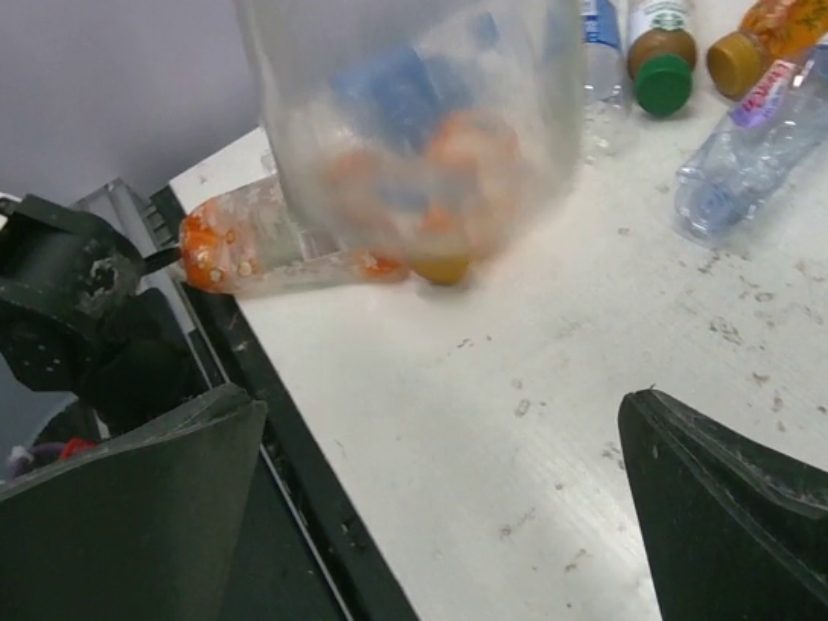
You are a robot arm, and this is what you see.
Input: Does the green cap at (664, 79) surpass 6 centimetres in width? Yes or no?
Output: No
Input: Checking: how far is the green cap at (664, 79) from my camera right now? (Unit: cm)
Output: 46.8 centimetres
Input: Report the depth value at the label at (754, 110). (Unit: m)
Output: 0.437 metres
